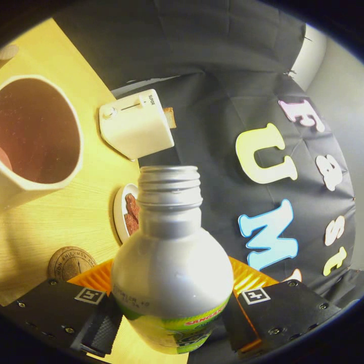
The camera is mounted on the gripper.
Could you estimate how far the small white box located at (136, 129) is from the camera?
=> 0.390 metres
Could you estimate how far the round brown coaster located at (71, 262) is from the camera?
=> 0.145 metres
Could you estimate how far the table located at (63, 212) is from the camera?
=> 0.184 metres
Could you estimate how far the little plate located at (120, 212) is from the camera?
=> 0.294 metres
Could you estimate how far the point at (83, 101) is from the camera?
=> 0.333 metres
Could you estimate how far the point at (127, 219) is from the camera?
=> 0.319 metres
